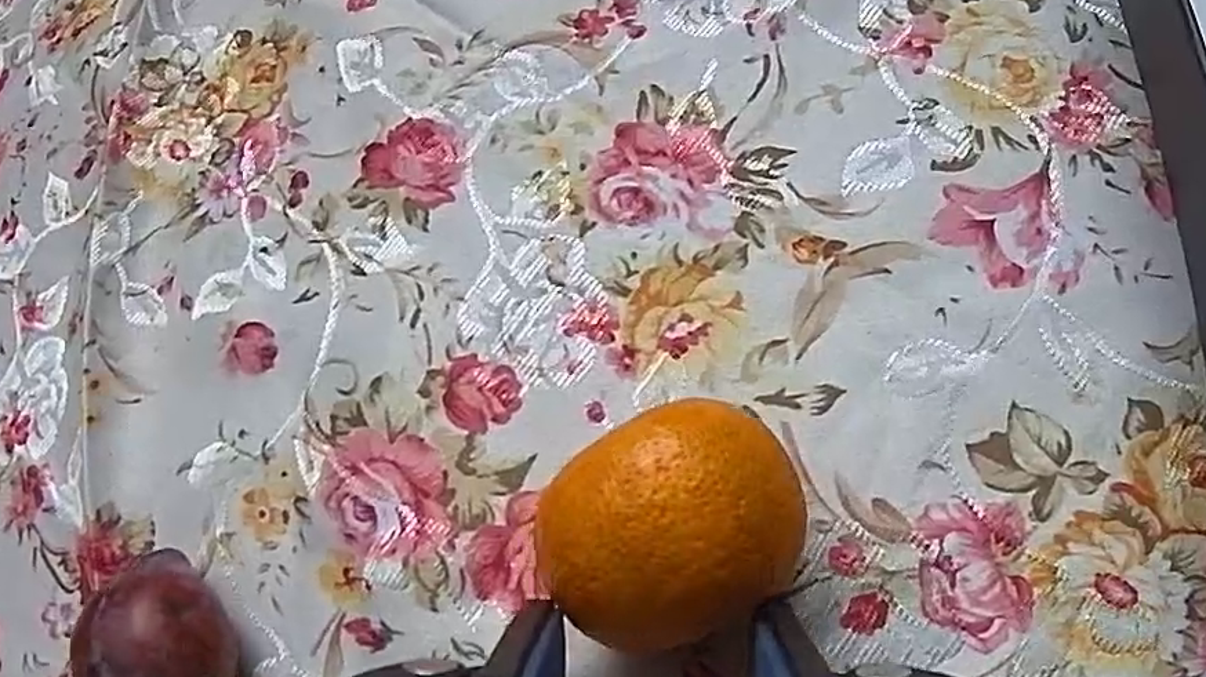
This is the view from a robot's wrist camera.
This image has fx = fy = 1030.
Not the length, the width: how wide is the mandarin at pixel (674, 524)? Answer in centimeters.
around 3.7cm
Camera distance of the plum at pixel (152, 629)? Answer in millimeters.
around 172mm
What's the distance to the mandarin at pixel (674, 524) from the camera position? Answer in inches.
around 5.0in
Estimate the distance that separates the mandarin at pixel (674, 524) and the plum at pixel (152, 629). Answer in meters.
around 0.111m
